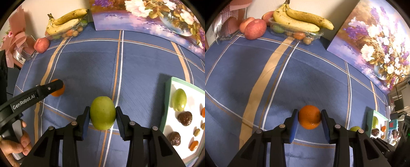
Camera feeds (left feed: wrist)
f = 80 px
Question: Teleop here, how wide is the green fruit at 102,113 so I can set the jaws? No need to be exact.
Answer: 4 cm

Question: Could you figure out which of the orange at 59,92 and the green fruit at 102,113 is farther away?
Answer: The orange is farther.

